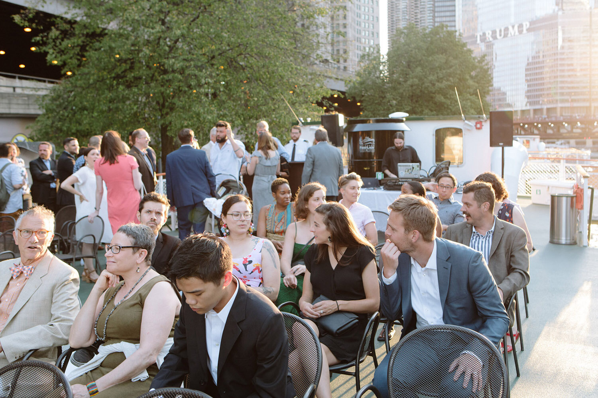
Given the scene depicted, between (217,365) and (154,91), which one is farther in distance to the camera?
(154,91)

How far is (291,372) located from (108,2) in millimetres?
13769

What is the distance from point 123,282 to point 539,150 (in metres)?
35.9

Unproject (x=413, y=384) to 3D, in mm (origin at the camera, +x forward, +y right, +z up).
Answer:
(2287, 531, -862)

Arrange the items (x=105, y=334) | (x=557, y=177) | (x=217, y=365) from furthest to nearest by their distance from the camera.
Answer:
(x=557, y=177) → (x=105, y=334) → (x=217, y=365)

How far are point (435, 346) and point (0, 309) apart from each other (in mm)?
2579

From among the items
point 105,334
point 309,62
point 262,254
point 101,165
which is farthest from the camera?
point 309,62

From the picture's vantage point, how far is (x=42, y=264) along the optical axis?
3.06 m

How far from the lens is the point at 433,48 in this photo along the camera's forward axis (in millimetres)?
37812

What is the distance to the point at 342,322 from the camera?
304cm

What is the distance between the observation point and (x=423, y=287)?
9.05 feet

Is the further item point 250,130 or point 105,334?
point 250,130

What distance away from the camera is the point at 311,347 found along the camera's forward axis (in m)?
2.39

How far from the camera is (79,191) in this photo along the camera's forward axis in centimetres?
655

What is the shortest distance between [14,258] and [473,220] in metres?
3.15

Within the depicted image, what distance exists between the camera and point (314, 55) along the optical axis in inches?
883

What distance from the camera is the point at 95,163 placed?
5.88m

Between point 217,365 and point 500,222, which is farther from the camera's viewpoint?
point 500,222

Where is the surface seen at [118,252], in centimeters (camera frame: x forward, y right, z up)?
(267, -98, -29)

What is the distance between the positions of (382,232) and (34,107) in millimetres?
20504

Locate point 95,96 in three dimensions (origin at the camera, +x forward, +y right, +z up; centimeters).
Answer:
(1437, -594, 300)

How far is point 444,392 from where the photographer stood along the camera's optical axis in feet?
7.32

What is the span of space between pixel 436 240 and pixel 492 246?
1.08m
